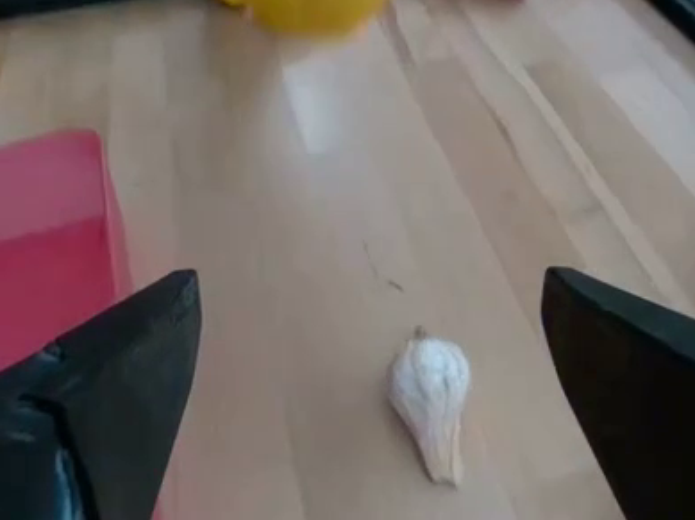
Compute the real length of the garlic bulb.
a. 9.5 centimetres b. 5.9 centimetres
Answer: b
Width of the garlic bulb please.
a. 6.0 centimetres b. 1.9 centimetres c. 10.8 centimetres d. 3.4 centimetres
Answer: d
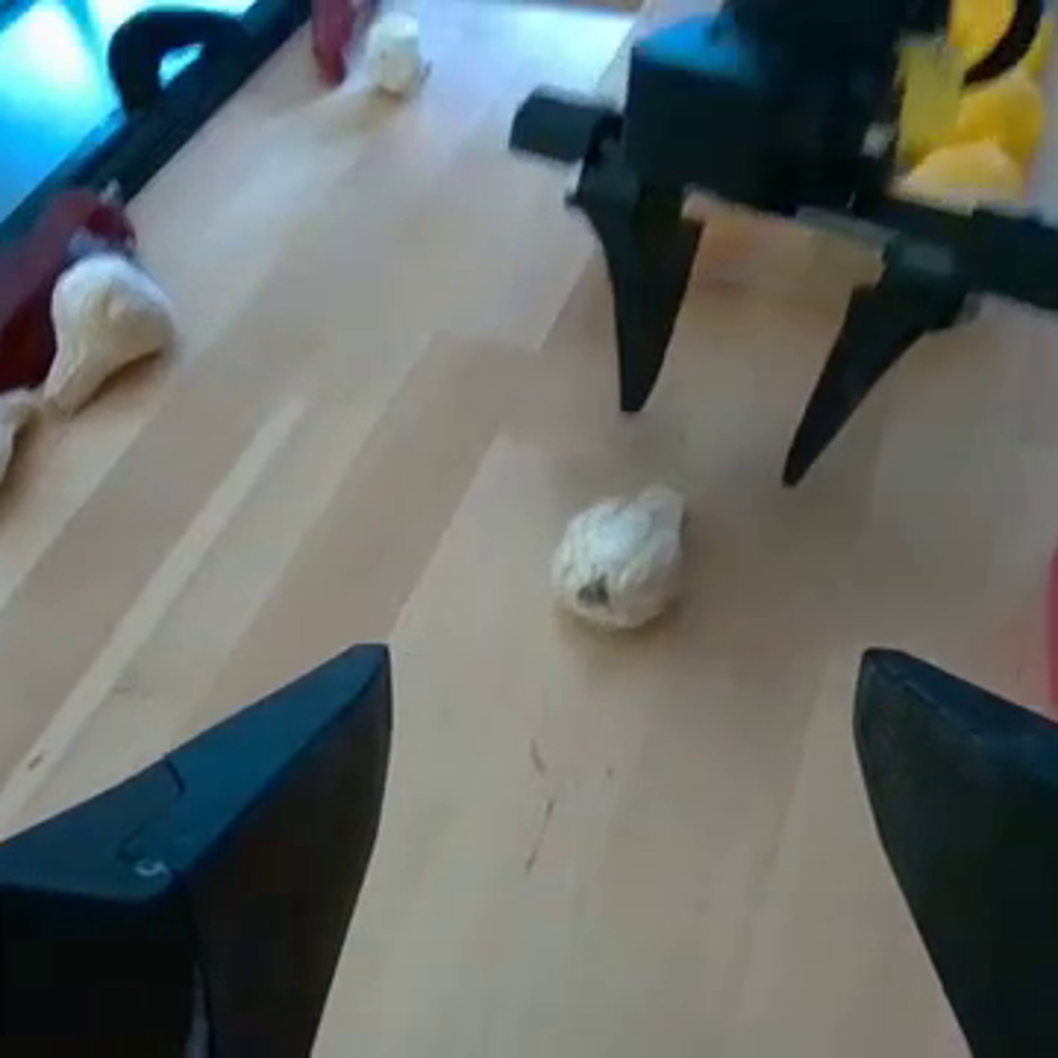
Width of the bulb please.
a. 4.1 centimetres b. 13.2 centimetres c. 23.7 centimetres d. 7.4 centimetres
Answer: a
